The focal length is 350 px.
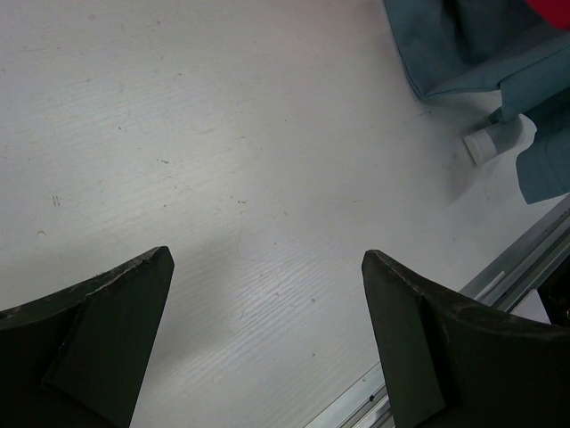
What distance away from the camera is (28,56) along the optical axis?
0.675 ft

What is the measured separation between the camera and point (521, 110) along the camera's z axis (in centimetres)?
27.7

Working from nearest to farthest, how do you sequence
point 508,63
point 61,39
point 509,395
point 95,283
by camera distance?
point 509,395 → point 95,283 → point 61,39 → point 508,63

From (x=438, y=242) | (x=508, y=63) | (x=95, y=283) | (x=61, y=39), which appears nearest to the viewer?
(x=95, y=283)

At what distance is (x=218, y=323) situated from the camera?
22.5 cm

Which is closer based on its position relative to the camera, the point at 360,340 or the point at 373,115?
the point at 360,340

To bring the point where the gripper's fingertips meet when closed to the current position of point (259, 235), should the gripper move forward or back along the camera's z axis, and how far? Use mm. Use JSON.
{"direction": "forward", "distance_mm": 95}

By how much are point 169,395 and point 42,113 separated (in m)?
0.183

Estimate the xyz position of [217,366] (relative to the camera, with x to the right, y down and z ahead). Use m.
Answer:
(-0.038, 0.094, 0.220)

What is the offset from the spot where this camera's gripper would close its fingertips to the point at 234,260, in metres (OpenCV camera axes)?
(-0.024, 0.012, 0.086)

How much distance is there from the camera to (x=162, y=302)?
0.466 feet

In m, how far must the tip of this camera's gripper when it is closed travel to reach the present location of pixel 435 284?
0.070

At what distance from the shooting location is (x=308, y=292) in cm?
25.2

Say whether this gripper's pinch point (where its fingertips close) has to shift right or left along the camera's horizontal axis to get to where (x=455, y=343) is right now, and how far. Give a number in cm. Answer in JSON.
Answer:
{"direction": "right", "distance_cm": 4.2}

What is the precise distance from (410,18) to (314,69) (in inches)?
4.70

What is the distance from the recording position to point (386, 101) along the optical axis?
0.312m

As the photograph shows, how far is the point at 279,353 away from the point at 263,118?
168 mm

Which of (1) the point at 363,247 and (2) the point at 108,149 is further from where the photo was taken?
(1) the point at 363,247

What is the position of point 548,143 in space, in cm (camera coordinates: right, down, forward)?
(20.3, -5.6, 26.0)

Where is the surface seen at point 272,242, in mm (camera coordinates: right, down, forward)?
(-4, 17, 248)

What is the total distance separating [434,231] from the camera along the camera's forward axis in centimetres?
30.9

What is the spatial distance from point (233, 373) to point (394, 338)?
0.145 meters

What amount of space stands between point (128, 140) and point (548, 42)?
294 mm

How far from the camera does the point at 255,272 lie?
0.239 meters

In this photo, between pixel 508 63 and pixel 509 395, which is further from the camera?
pixel 508 63

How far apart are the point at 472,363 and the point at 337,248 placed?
0.666ft

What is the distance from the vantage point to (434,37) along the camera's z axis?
333 millimetres
